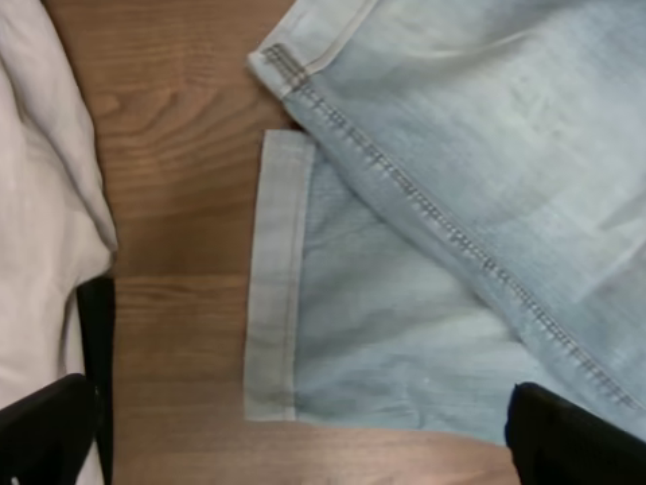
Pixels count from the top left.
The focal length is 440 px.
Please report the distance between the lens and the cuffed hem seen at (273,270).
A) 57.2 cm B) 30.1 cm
B) 30.1 cm
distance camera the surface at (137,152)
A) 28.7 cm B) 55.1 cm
A) 28.7 cm
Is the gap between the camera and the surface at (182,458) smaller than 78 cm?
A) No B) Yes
B) Yes
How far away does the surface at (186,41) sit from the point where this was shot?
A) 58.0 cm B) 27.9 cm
B) 27.9 cm
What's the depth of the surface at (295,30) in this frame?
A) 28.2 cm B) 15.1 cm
A) 28.2 cm
